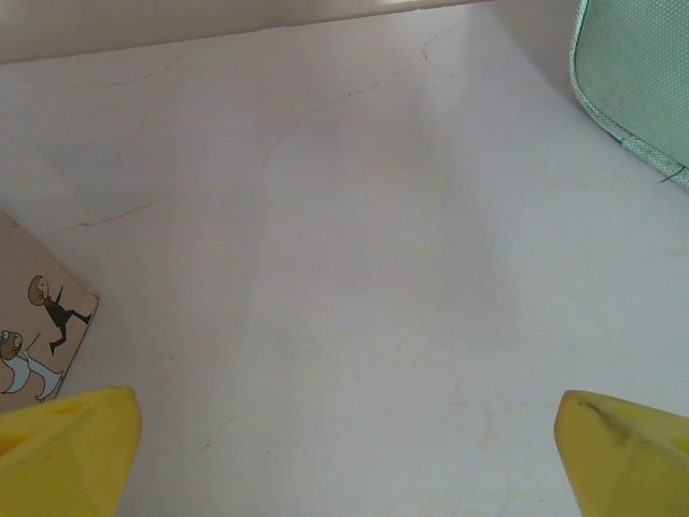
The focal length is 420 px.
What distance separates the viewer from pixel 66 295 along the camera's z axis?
0.609 feet

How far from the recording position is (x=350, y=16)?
0.39 metres

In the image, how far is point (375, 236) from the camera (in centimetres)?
20.7

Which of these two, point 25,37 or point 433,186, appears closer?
point 433,186

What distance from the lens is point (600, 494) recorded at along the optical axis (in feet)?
0.27

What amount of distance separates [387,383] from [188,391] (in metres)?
0.08

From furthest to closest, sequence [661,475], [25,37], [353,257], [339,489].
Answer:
[25,37]
[353,257]
[339,489]
[661,475]

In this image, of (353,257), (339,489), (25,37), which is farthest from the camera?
(25,37)

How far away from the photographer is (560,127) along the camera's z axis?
0.23m

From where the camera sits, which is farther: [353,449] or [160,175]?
[160,175]

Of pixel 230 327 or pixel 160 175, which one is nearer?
pixel 230 327

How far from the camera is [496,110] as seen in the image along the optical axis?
254 millimetres

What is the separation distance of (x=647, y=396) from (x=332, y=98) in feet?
0.80

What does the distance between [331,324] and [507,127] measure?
0.514ft

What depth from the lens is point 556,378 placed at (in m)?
0.15

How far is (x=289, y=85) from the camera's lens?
1.017 feet

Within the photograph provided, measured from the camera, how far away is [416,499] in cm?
13.6

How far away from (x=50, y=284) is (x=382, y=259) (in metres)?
0.14

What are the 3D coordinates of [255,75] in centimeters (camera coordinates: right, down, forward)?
(-6.7, -14.1, 32.8)

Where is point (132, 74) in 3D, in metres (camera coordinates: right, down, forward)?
(-0.182, -0.159, 0.365)

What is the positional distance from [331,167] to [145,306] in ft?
0.41

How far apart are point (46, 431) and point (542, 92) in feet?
0.94

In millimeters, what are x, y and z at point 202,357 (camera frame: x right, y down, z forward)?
(-59, 43, 181)
